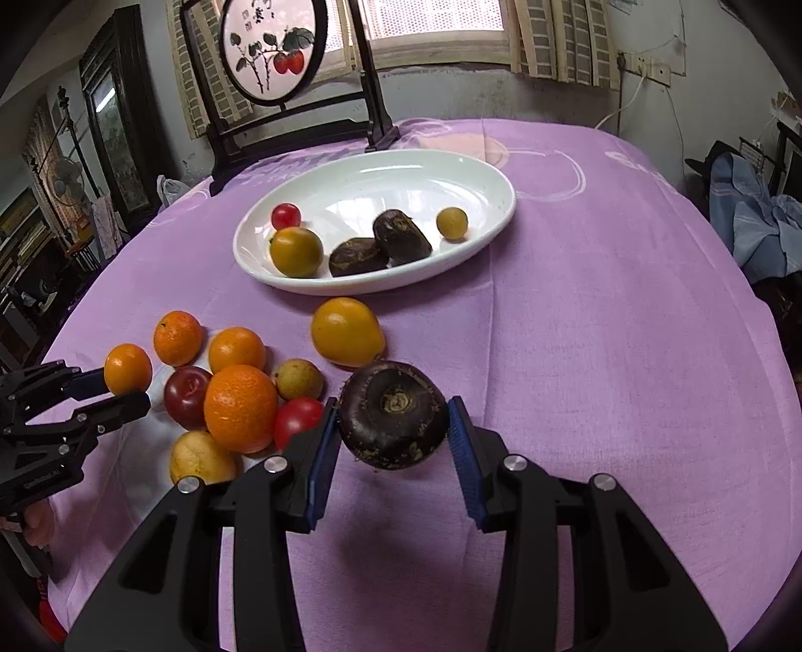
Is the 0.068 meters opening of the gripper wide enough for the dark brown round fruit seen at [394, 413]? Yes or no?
Yes.
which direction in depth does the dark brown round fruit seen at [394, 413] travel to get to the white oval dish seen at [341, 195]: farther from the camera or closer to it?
Farther.
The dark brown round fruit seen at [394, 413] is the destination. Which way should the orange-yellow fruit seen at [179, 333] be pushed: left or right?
Right.
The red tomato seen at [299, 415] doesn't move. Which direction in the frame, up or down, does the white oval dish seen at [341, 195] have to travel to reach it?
Down.
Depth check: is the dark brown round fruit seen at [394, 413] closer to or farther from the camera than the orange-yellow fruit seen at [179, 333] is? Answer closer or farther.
Closer.
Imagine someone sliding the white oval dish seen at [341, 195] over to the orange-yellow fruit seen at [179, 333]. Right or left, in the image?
Left.
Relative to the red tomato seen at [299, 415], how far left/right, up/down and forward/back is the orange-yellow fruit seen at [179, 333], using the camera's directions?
Left 0.116 meters / up 0.036 meters / forward 0.055 meters.
